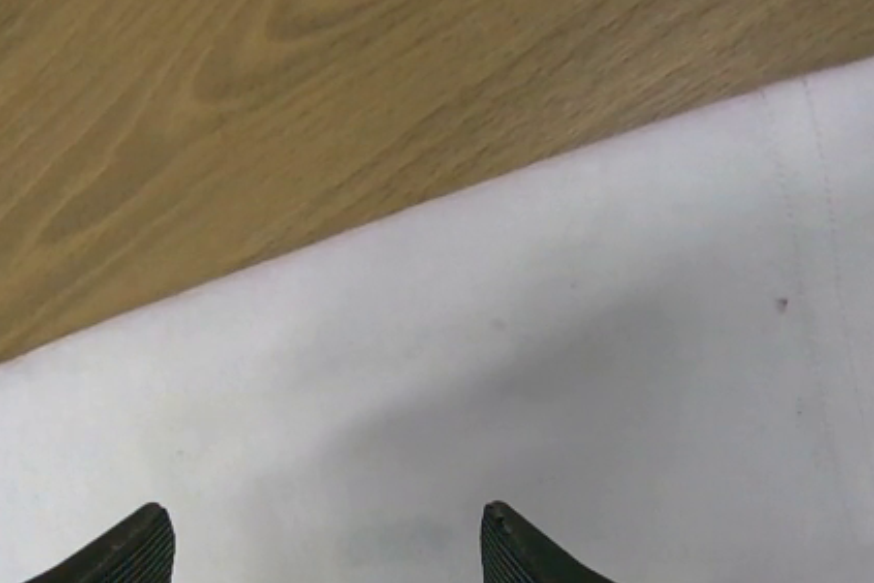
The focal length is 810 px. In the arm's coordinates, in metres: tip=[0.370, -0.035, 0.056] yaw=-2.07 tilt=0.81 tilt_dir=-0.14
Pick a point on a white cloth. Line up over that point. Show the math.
White cloth: pixel (695, 338)
Where the gripper would land: (390, 478)
Gap right in the picture ≈ 0.065 m
Gap up in the picture ≈ 0.032 m
Picture right, in the arm's axes = (cos(yaw), sin(yaw)) = (cos(-2.07), sin(-2.07)) = (-0.479, -0.878)
Picture up, in the arm's axes = (-sin(yaw), cos(yaw)) = (0.878, -0.479)
Move = gap right * picture right + gap up * picture up = 0.065 * (-0.479, -0.878) + 0.032 * (0.878, -0.479) = (-0.003, -0.072) m
New position = tip + move = (0.370, -0.035) + (-0.003, -0.072) = (0.367, -0.107) m
Length of the move = sqrt((-0.003)^2 + (-0.072)^2) = 0.072 m
Lined up to begin with (within 0.02 m)? 0.072 >= 0.02, so no
